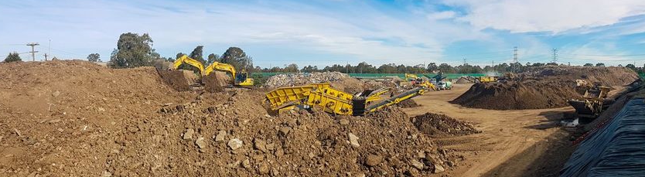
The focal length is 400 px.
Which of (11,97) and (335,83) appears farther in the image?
(335,83)

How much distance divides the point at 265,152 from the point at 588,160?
5.83 m

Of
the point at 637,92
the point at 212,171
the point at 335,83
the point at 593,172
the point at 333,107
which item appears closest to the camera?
the point at 593,172

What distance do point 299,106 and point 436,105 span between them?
16.5 m

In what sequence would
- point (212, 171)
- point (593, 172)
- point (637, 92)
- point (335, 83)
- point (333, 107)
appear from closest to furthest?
1. point (593, 172)
2. point (212, 171)
3. point (333, 107)
4. point (637, 92)
5. point (335, 83)

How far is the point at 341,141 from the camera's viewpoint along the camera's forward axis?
360 inches

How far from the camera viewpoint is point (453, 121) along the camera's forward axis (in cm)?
1516

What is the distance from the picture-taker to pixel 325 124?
9.83 meters

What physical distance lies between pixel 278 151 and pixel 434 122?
8.11 metres

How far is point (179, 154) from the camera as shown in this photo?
24.3 feet

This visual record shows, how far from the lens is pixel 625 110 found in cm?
1019

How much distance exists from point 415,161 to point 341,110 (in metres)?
4.05

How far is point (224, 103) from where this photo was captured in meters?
9.63

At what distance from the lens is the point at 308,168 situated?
8165mm

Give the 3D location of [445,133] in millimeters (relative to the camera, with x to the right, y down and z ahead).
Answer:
(4300, 1573, 13827)

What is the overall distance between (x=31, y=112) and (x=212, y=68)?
50.8ft

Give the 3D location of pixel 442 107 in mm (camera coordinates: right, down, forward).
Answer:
(7725, 1192, 25309)

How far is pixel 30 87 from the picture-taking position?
809 centimetres

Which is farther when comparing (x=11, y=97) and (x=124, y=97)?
(x=124, y=97)

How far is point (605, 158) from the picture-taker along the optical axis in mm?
5576

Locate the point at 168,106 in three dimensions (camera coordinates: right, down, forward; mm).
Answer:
(-3550, 412, 9218)

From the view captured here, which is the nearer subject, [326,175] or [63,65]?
[326,175]

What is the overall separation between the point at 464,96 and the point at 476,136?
1557 cm
